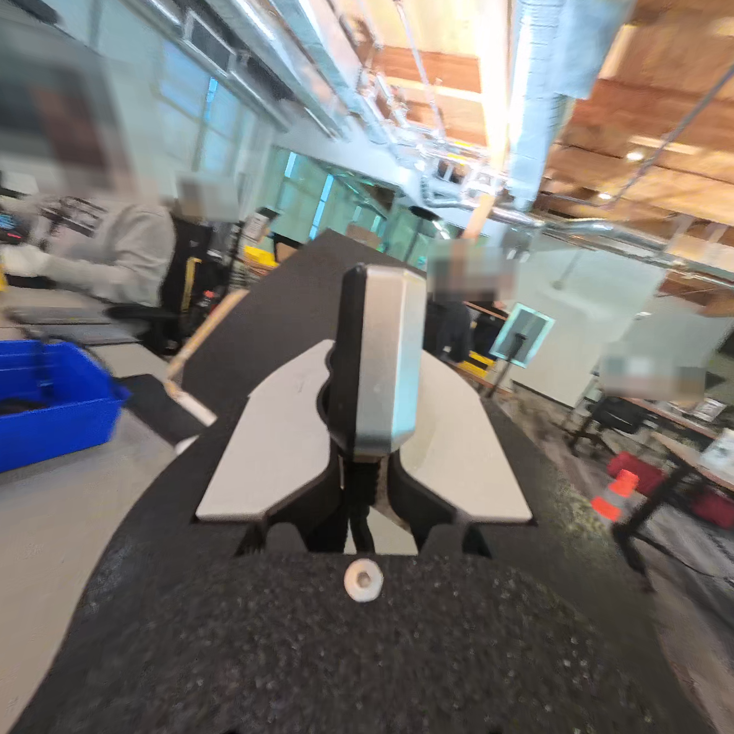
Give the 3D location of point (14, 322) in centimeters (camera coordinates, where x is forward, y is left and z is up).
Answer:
(74.2, 84.9, 10.7)

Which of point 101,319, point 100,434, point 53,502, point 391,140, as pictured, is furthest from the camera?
point 391,140

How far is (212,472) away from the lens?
7.0cm

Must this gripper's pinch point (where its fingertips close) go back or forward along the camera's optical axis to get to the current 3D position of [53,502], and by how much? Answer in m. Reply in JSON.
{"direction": "forward", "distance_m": 0.267}

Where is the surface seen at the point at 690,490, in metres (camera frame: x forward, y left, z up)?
(3.383, -3.555, -1.355)

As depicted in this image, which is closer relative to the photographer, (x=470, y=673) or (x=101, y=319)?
(x=470, y=673)

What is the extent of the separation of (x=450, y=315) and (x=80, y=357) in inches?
58.81

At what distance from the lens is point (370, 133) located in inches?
182.43

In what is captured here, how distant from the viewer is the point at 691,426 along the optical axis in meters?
3.052

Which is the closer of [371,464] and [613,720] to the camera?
[613,720]

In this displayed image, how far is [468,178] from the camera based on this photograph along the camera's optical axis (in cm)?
457.5

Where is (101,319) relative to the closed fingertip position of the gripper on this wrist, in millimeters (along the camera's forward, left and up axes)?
(760, 778, 131)

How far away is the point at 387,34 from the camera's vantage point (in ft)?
11.439

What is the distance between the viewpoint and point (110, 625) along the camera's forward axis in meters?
0.047

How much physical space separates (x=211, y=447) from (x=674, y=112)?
4488 millimetres

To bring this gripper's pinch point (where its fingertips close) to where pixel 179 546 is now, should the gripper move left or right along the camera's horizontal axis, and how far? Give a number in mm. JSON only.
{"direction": "left", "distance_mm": 34}

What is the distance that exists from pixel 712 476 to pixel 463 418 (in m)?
2.537

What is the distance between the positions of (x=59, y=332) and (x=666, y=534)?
13.455 feet

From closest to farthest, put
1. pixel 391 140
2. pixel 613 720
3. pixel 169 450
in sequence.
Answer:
pixel 613 720 → pixel 169 450 → pixel 391 140

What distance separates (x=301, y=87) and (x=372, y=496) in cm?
530.2

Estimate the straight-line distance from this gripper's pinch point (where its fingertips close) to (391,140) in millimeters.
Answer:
5410

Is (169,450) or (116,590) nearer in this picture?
(116,590)

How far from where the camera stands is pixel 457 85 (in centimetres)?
342.4

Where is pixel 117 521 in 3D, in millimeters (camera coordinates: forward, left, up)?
(421, 341, -211)

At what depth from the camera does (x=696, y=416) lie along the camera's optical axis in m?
3.857

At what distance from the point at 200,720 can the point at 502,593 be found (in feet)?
0.141

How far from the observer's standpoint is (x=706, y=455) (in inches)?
80.74
